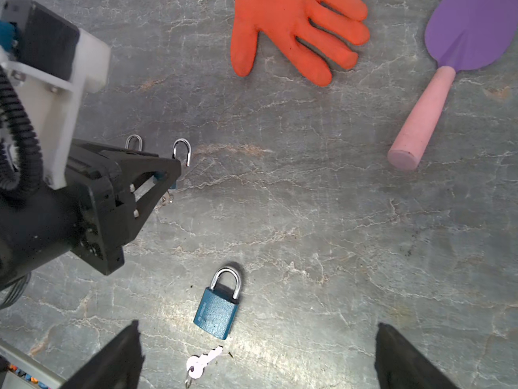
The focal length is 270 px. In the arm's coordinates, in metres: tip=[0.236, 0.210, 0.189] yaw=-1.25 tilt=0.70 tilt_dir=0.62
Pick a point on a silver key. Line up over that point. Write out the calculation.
Silver key: at (196, 364)
Going straight down, the gripper lands at: (298, 277)
Gap right in the image ≈ -0.106 m
Gap up in the image ≈ -0.082 m
Image right, in the arm's axes = (cos(yaw), sin(yaw)) = (cos(-1.25), sin(-1.25)) = (0.315, -0.949)
Image up, in the arm's axes = (-sin(yaw), cos(yaw)) = (0.949, 0.315)
Move = gap right × image right + gap up × image up = -0.106 × (0.315, -0.949) + (-0.082) × (0.949, 0.315) = (-0.111, 0.075) m
Target = tip + move = (0.236, 0.210) + (-0.111, 0.075) = (0.125, 0.285) m
Distance to move = √((-0.111)² + 0.075²) = 0.134 m
Lined up to begin with (within 0.02 m)? 0.134 ≥ 0.02, so no
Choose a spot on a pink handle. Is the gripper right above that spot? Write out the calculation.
Pink handle: at (407, 149)
Going straight down, the gripper lands at: (298, 277)
Gap right in the image ≈ 0.098 m
Gap up in the image ≈ 0.101 m
Image right, in the arm's axes = (cos(yaw), sin(yaw)) = (cos(-1.25), sin(-1.25)) = (0.315, -0.949)
Image up, in the arm's axes = (-sin(yaw), cos(yaw)) = (0.949, 0.315)
Move = gap right × image right + gap up × image up = 0.098 × (0.315, -0.949) + 0.101 × (0.949, 0.315) = (0.127, -0.061) m
Target = tip + move = (0.236, 0.210) + (0.127, -0.061) = (0.363, 0.149) m
Distance to move = √(0.127² + (-0.061)²) = 0.141 m
Lined up (within 0.02 m)? 0.141 ≥ 0.02, so no
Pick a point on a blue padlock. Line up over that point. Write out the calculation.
Blue padlock: at (218, 308)
Going straight down, the gripper lands at: (298, 277)
Gap right in the image ≈ -0.078 m
Gap up in the image ≈ -0.028 m
Image right, in the arm's axes = (cos(yaw), sin(yaw)) = (cos(-1.25), sin(-1.25)) = (0.315, -0.949)
Image up, in the arm's axes = (-sin(yaw), cos(yaw)) = (0.949, 0.315)
Move = gap right × image right + gap up × image up = -0.078 × (0.315, -0.949) + (-0.028) × (0.949, 0.315) = (-0.051, 0.065) m
Target = tip + move = (0.236, 0.210) + (-0.051, 0.065) = (0.185, 0.275) m
Distance to move = √((-0.051)² + 0.065²) = 0.083 m
Lined up to begin with (within 0.02 m)? 0.083 ≥ 0.02, so no
